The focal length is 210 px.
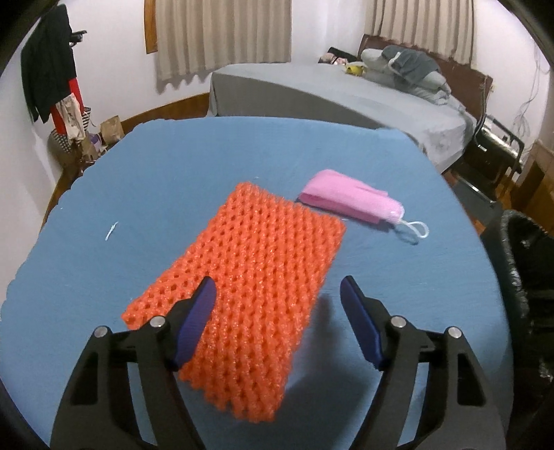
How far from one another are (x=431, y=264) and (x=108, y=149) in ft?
7.662

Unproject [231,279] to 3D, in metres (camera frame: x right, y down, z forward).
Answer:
(-0.031, 0.034, 0.135)

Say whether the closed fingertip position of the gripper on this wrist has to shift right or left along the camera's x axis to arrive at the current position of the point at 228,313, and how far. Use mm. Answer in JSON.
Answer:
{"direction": "left", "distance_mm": 30}

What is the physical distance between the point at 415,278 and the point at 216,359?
0.158 m

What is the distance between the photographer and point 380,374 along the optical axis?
0.327 feet

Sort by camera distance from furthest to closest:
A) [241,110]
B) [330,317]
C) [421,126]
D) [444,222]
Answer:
[241,110], [421,126], [444,222], [330,317]

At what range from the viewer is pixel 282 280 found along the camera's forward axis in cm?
13.6

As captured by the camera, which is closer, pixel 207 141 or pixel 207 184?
pixel 207 184

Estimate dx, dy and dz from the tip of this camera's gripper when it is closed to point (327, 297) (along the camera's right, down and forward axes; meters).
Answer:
(0.034, 0.013, 0.007)

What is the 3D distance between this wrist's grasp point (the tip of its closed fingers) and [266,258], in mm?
23

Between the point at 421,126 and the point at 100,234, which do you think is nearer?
the point at 100,234

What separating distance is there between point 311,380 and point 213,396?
0.057 metres

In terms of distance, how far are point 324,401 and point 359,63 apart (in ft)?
7.804

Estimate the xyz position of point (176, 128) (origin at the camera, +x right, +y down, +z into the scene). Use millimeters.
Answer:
(-192, -185, 336)

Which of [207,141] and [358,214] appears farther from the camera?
[207,141]

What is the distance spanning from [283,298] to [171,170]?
0.211 metres

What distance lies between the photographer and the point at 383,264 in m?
0.155

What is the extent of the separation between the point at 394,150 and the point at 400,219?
189 millimetres

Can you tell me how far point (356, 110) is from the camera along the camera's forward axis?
65.6cm

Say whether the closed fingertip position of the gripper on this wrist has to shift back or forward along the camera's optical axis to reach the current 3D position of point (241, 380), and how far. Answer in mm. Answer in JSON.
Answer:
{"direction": "back", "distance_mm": 39}

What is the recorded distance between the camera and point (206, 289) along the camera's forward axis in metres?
0.103

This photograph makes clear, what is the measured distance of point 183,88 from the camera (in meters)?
1.724

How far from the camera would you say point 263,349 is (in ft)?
0.344

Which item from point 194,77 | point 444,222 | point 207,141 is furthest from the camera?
point 194,77

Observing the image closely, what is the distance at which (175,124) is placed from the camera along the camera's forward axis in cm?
35.4

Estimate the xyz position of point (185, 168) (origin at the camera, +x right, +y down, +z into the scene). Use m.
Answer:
(-0.116, -0.073, 0.239)

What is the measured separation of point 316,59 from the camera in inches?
91.74
